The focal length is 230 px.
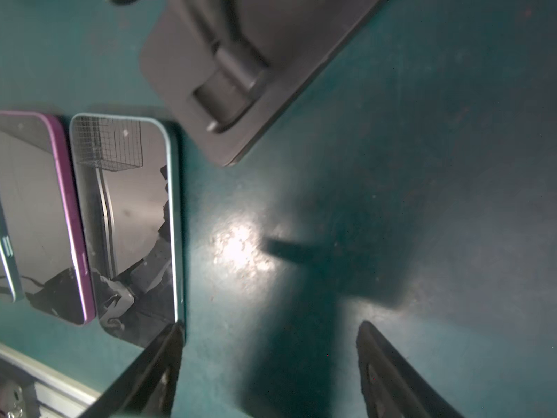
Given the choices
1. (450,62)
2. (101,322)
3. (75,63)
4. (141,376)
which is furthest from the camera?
(101,322)

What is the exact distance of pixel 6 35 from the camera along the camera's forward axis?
0.142 m

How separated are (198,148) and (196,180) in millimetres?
17

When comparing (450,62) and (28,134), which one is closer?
(450,62)

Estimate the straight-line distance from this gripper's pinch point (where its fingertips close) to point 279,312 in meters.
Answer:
0.043

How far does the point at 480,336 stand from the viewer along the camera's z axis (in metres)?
0.112

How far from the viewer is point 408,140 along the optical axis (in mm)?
100

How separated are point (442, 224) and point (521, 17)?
7.4 centimetres

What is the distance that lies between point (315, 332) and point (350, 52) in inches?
5.20

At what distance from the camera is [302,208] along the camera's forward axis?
0.119 m

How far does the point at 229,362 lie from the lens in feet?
0.514

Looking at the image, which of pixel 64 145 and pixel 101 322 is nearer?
pixel 64 145

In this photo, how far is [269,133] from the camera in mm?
114

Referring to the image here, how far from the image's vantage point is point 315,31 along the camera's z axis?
9.3cm

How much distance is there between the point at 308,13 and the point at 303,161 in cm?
5.6

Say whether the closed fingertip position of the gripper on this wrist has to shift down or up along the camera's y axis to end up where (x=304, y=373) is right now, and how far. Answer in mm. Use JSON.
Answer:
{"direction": "down", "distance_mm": 44}

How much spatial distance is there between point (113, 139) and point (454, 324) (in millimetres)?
199

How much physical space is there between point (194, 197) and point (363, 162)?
0.303 feet

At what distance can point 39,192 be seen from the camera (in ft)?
0.516

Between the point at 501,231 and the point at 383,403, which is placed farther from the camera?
the point at 501,231

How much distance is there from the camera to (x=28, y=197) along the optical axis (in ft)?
0.531

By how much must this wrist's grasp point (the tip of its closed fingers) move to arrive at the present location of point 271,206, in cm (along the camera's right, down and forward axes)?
(0.1, -4.9, 2.7)

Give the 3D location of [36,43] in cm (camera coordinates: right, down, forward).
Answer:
(-15.1, -9.7, 13.7)

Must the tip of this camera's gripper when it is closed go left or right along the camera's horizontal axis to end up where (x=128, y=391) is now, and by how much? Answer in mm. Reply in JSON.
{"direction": "left", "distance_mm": 33}

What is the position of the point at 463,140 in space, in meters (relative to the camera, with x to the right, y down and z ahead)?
(0.074, -0.026, 0.095)

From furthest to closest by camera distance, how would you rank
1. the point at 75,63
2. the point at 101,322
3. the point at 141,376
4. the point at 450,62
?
the point at 101,322 → the point at 75,63 → the point at 450,62 → the point at 141,376

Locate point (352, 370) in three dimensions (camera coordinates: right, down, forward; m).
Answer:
(0.023, 0.046, 0.074)
